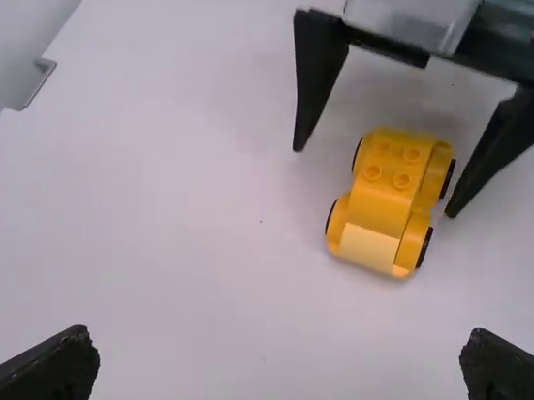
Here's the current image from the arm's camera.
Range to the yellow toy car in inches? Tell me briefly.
The range from the camera to the yellow toy car is 8.2 in.
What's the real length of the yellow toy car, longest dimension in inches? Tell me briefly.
The actual length of the yellow toy car is close to 3.1 in.
